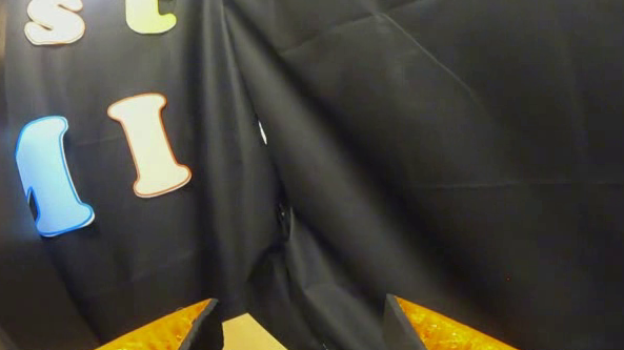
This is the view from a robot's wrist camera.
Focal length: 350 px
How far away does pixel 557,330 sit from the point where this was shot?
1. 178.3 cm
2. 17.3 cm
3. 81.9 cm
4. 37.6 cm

4.

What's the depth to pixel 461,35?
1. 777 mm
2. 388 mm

2.

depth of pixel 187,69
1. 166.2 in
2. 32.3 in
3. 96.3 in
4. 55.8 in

2.

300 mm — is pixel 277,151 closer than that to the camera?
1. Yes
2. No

2.

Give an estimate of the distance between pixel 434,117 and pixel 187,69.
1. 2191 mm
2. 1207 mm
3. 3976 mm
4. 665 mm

4.

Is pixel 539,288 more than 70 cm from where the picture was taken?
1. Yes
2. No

2.

